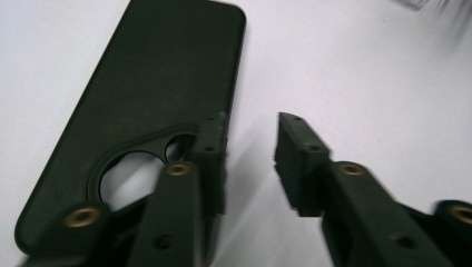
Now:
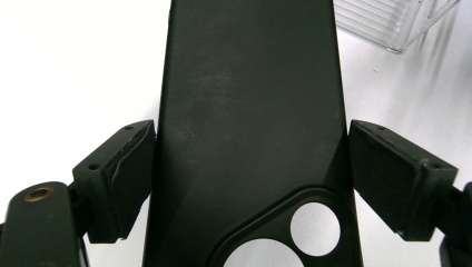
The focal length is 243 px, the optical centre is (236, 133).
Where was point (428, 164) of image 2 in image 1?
on the gripper
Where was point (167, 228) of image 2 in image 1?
moved
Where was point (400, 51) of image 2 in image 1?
[417, 7]
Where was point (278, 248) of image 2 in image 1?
hidden
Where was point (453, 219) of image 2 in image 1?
on the gripper
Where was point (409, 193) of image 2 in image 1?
on the gripper
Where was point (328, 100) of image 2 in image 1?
moved
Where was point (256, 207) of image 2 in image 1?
moved
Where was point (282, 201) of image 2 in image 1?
moved
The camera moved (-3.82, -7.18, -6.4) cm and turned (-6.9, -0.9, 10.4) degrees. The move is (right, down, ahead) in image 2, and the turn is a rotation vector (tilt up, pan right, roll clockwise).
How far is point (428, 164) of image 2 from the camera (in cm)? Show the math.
In image 1: it moves with the camera, so can't triangulate
Depth ≈ 6.0 cm
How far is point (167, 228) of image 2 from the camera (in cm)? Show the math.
In image 1: it moved, so can't triangulate
Depth ≈ 8.0 cm
